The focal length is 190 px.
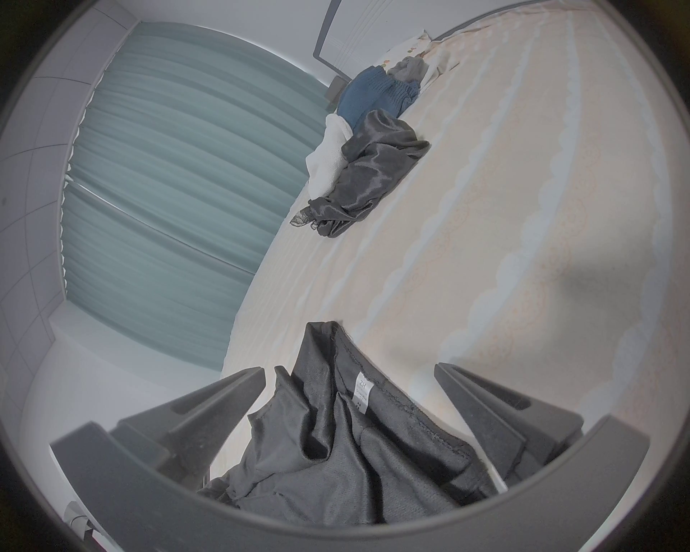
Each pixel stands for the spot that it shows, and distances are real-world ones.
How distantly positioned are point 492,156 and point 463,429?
198 millimetres

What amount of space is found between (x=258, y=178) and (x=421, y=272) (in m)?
1.56

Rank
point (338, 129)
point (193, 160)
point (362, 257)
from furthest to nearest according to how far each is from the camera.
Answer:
point (193, 160) > point (338, 129) > point (362, 257)

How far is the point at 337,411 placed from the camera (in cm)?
13.6

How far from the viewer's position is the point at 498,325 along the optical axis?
0.08 meters

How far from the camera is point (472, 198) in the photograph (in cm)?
12.2

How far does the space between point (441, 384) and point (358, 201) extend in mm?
229

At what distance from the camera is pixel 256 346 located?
475 mm

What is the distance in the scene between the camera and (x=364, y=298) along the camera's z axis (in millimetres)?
185

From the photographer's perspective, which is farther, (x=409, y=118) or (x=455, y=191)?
(x=409, y=118)

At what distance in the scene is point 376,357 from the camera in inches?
5.65

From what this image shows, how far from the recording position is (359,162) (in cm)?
23.1

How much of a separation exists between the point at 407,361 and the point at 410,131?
0.856 feet

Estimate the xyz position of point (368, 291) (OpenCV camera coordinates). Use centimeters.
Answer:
(2.4, 1.5, 18.6)

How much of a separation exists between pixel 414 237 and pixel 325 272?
0.16 m

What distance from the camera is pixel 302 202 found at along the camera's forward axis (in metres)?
0.81

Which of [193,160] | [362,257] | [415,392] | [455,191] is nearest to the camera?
[415,392]

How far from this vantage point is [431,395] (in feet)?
0.31

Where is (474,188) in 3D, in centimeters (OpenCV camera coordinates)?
(10.6, -7.2, 12.4)

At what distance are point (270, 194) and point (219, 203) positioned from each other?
42.9cm

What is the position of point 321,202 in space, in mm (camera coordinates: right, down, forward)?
(-36, -119, 289)

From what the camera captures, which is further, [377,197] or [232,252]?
[232,252]
